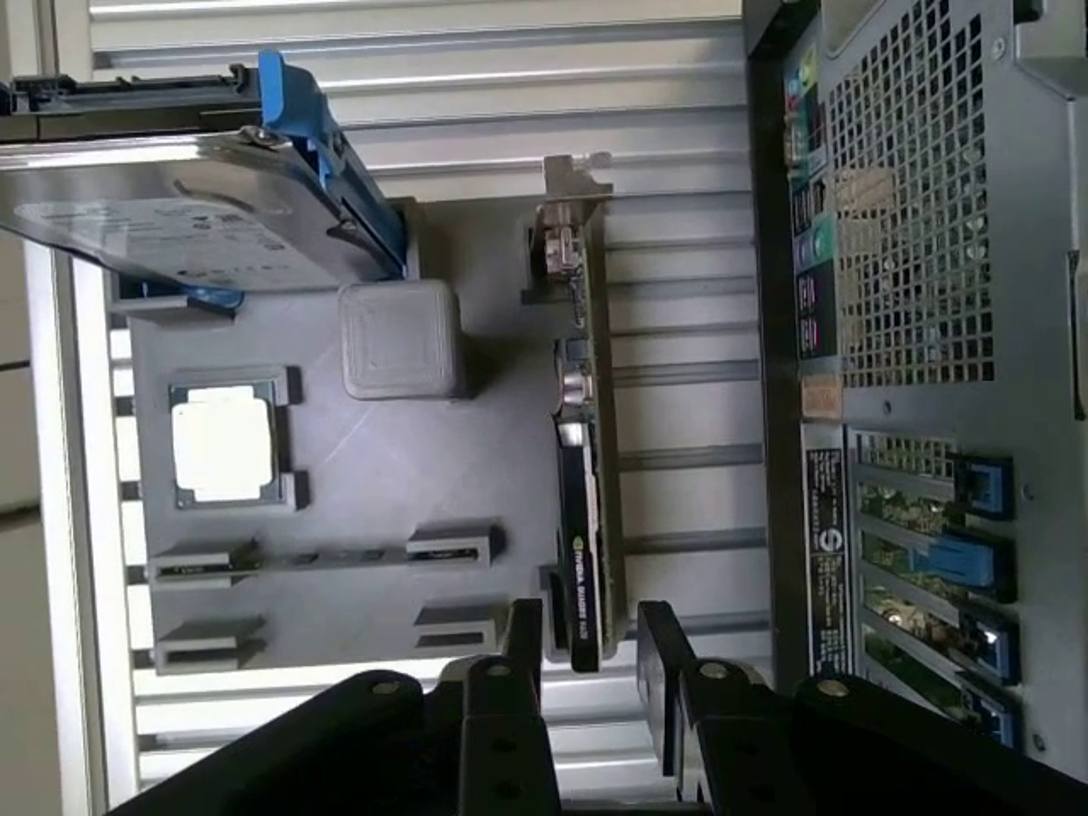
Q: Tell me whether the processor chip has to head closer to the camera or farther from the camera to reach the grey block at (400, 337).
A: closer
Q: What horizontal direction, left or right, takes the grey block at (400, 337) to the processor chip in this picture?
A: left
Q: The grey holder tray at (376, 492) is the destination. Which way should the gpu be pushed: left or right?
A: left
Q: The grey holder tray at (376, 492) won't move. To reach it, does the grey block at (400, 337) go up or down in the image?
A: down
